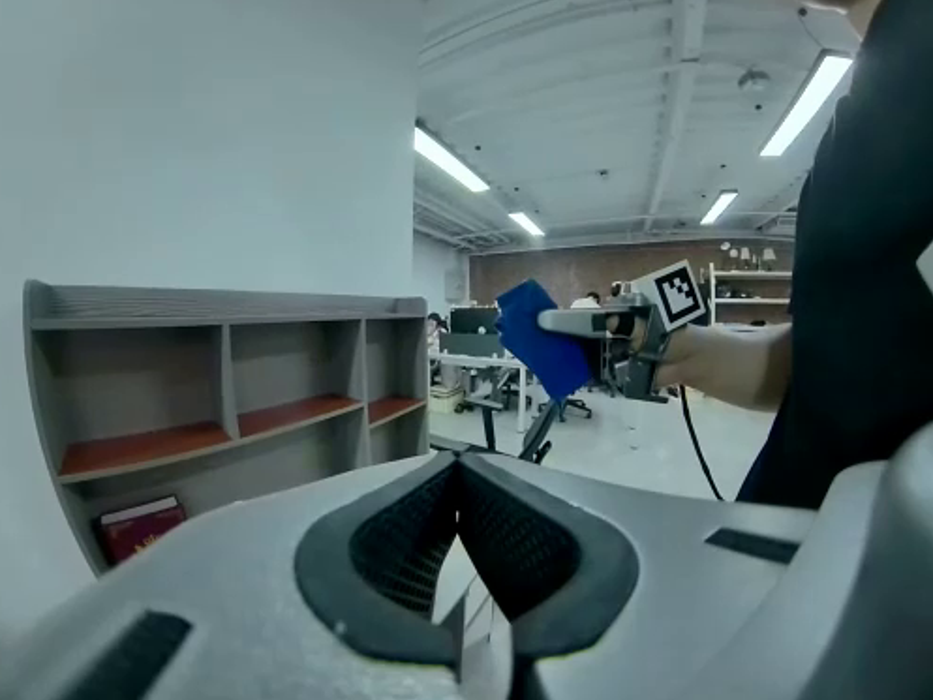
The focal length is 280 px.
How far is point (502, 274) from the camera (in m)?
4.875
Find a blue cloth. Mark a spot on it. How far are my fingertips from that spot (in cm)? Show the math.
Where the fingertips would meet: at (473, 445), depth ≈ 11.0 cm
Blue cloth: at (554, 357), depth ≈ 31.9 cm
Forward = object depth - fingertip depth = 31.9 - 11.0 = 20.9 cm
Right of the fingertips ≈ 11.0 cm
Down from the fingertips ≈ -0.4 cm
Straight-line distance = √(forward² + right² + down²) = √(20.9² + 11.0² + (-0.4)²) = 23.6 cm
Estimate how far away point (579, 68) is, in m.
1.529
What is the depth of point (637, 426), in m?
2.593
